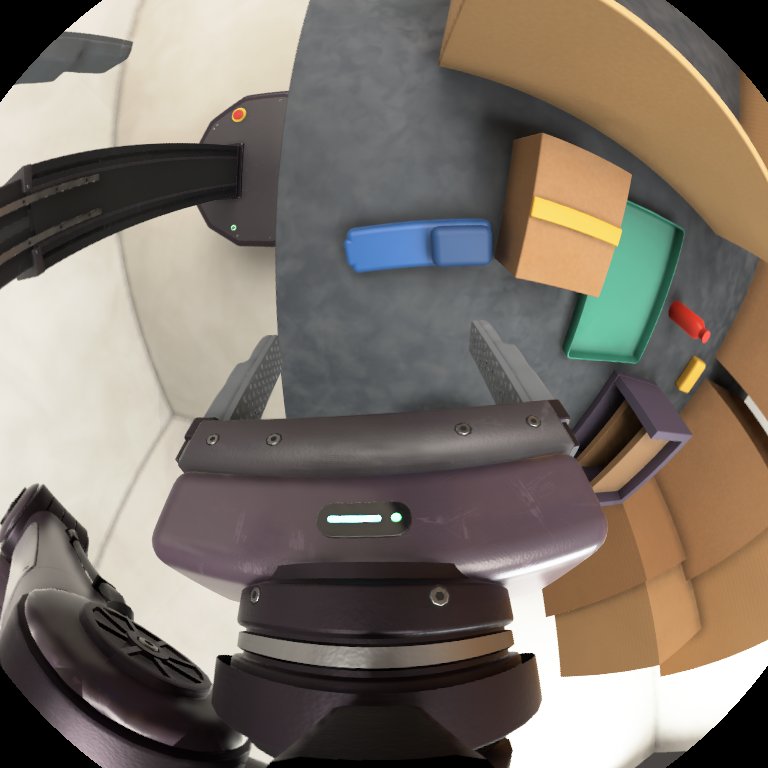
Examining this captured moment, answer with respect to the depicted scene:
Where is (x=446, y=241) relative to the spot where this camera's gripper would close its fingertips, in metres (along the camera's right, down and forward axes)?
(0.072, -0.127, 0.113)

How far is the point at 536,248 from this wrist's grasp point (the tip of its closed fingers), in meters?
0.213

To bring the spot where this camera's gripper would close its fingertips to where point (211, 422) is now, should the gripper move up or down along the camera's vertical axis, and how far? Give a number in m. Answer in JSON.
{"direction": "down", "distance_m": 0.037}

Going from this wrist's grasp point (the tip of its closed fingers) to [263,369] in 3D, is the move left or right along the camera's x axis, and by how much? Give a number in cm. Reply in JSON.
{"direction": "left", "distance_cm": 5.5}

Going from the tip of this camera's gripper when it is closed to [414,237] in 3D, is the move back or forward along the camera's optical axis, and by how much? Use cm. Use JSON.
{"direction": "forward", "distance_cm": 13.2}

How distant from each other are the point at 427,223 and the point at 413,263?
0.168ft

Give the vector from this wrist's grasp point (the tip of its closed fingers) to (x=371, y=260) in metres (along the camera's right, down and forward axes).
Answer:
(-0.009, -0.120, 0.153)

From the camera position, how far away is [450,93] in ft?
0.642

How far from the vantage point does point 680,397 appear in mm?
454

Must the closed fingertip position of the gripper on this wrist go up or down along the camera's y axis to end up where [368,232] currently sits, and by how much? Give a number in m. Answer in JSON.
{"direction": "up", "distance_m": 0.147}

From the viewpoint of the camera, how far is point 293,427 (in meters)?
0.076

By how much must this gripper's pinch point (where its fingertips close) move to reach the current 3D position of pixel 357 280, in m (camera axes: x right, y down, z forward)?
(-0.029, -0.111, 0.198)

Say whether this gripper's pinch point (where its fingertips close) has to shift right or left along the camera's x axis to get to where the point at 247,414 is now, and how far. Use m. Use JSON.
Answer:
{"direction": "left", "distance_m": 0.054}

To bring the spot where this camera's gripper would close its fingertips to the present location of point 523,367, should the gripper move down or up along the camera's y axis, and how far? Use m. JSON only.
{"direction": "down", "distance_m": 0.018}

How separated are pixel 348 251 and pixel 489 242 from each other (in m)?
0.160

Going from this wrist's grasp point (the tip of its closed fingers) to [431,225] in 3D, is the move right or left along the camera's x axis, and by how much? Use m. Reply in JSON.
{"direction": "right", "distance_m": 0.059}

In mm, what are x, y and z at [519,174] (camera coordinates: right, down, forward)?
(146, -225, 227)

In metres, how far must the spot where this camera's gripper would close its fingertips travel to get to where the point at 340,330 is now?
0.261

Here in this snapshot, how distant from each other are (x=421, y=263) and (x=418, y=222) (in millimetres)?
49

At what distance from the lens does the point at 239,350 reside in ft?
4.442
